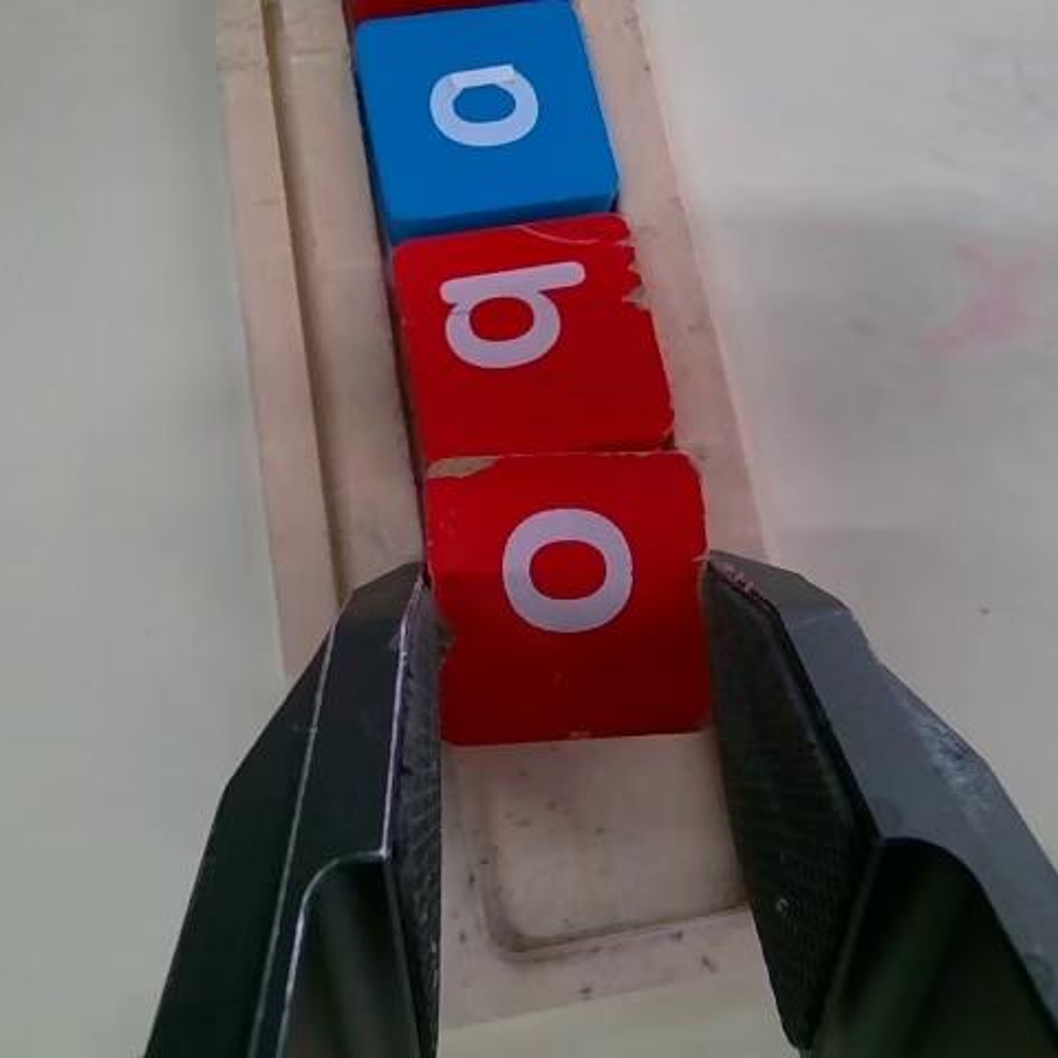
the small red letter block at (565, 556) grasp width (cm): 3
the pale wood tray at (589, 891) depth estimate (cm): 9
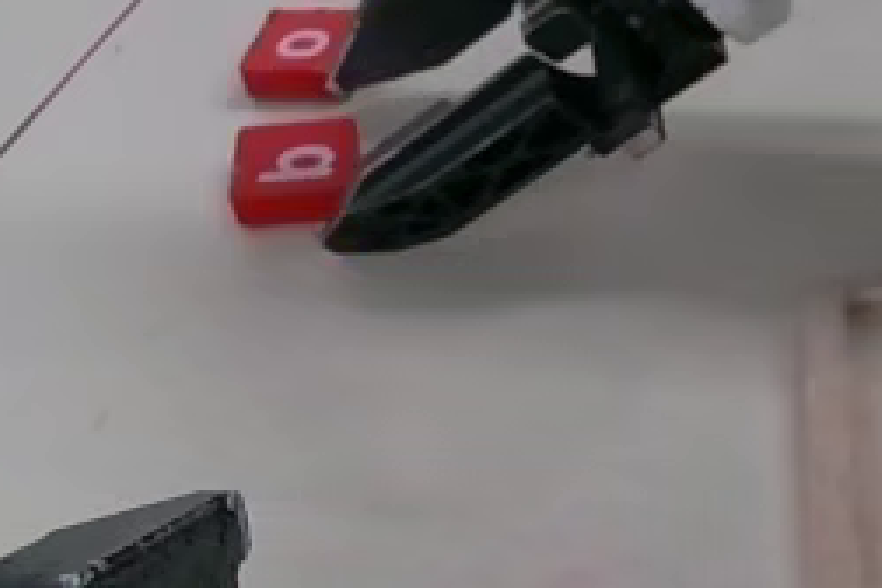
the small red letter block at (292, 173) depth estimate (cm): 32
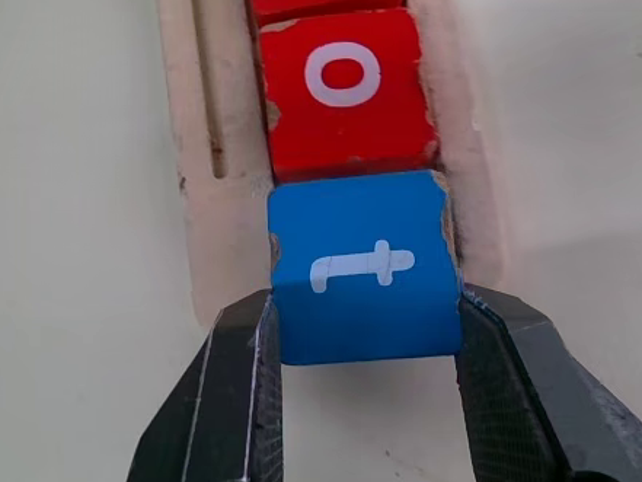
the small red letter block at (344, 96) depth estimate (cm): 11
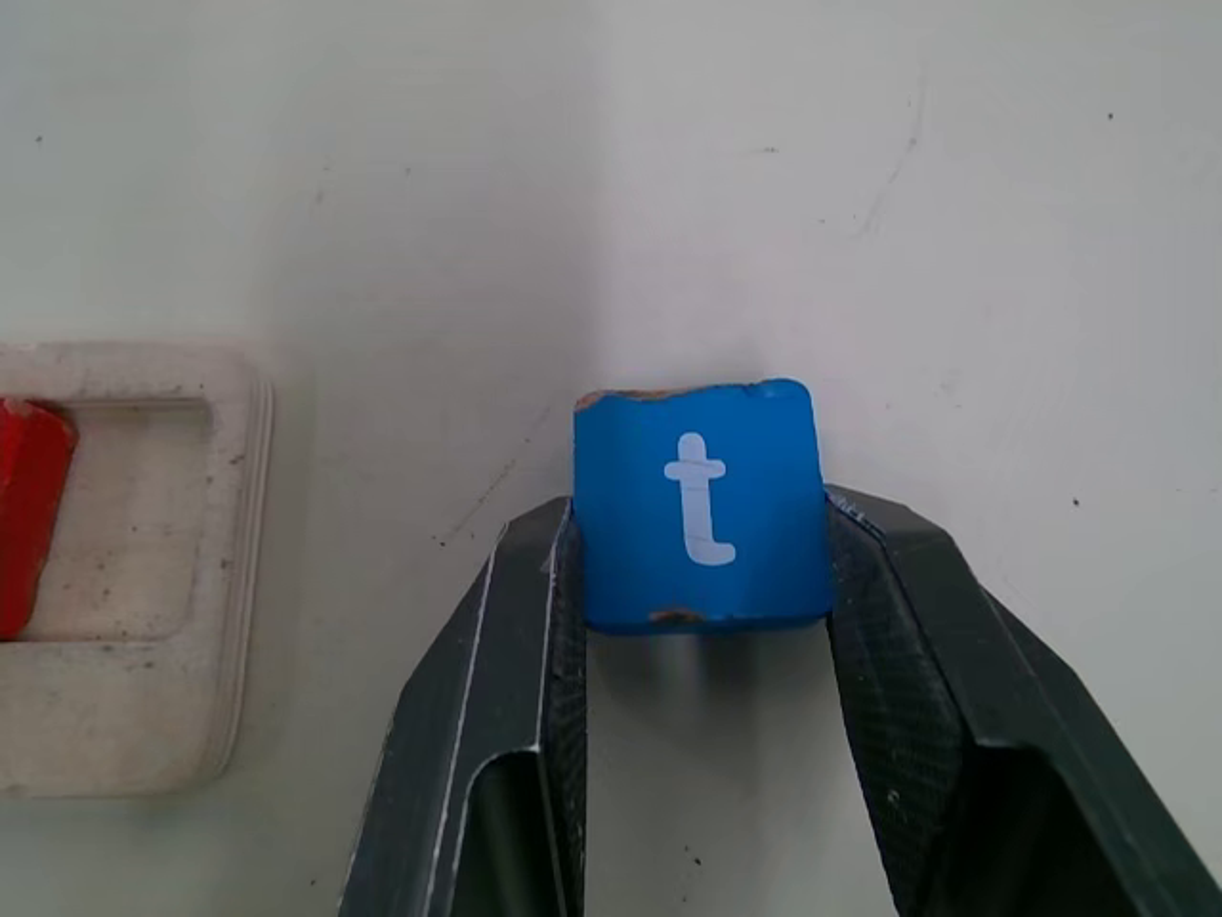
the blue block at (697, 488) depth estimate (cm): 9
